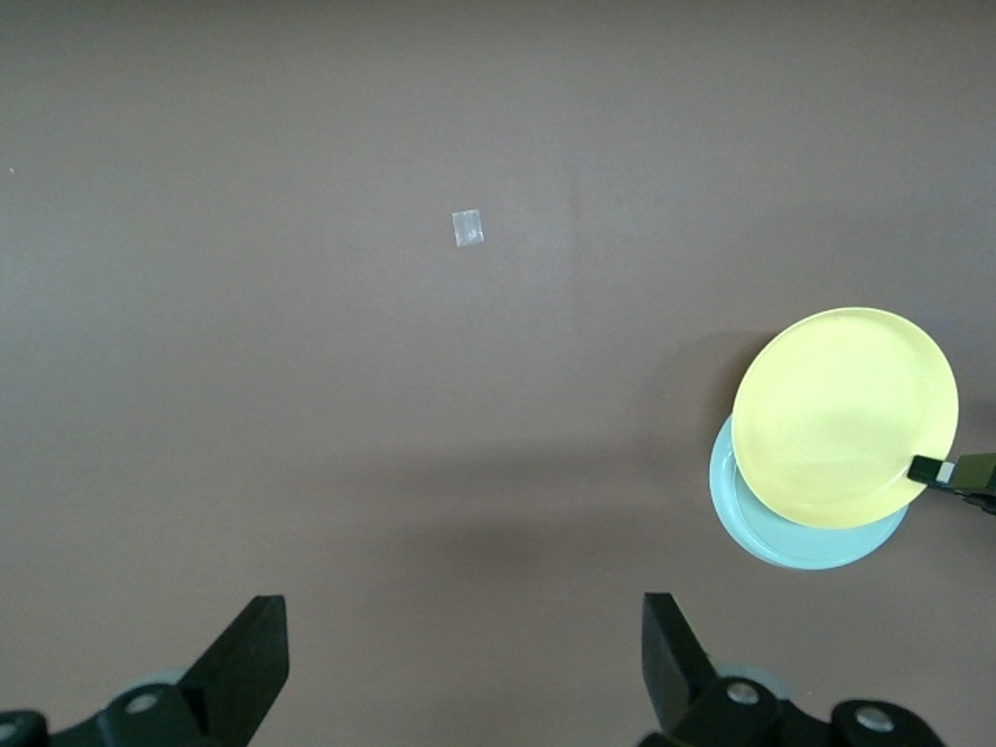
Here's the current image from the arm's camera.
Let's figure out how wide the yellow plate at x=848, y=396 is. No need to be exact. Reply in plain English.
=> Roughly 18 cm.
